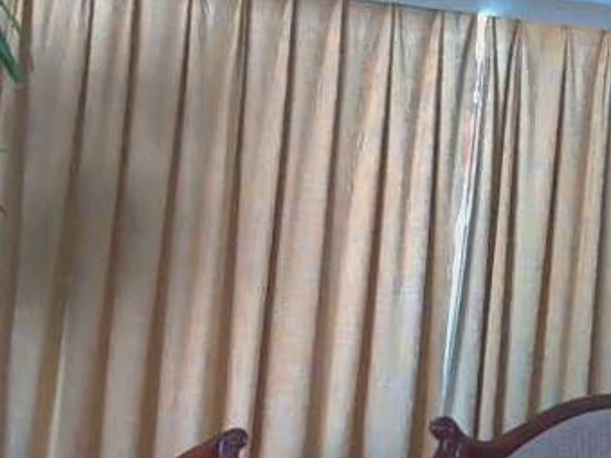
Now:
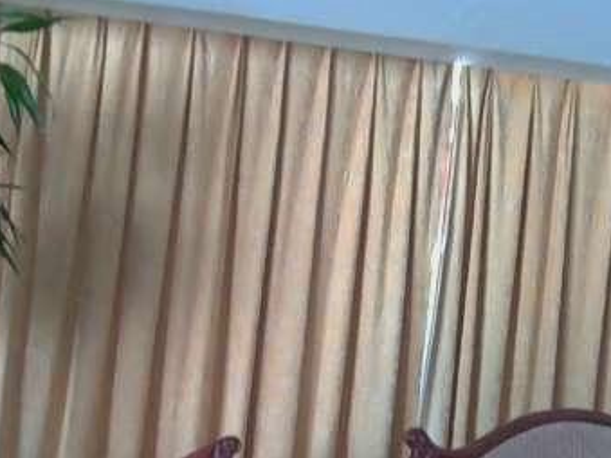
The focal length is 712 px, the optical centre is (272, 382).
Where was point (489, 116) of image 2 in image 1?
[517, 72]
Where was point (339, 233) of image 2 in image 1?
[353, 203]
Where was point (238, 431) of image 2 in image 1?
[245, 423]
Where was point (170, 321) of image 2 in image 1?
[168, 302]
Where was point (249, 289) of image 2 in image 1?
[255, 266]
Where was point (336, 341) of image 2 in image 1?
[351, 322]
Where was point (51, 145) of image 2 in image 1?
[35, 108]
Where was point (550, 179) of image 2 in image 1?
[584, 142]
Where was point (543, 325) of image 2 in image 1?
[577, 303]
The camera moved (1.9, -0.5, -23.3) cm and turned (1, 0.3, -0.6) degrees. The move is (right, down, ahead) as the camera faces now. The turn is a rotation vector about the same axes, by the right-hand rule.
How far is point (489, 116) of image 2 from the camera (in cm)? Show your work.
In image 1: (517, 72)
Lens distortion: small
With the camera's turn undone = (517, 72) rotated by (-1, -0.3, 0.6) degrees = (514, 90)
Shift in y = 90 − 116 = -26 px
Pixels from centre = 90 − 382 = -292 px
Depth = (focal length × move down − pixels from centre × move ahead) / shift = (712 × (-0.5) − (-292) × (-23.3)) / (-26) = (-356 − 6803.6) / (-26) = -7159.6 / (-26) = 275.4 cm
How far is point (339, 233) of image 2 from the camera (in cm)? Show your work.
In image 1: (353, 203)
Lens distortion: small
With the camera's turn undone = (353, 203) rotated by (-1, -0.3, 0.6) degrees = (351, 217)
Shift in y = 217 − 233 = -16 px
Pixels from centre = 217 − 382 = -165 px
Depth = (focal length × move down − pixels from centre × move ahead) / shift = (712 × (-0.5) − (-165) × (-23.3)) / (-16) = (-356 − 3844.5) / (-16) = -4200.5 / (-16) = 262.5 cm
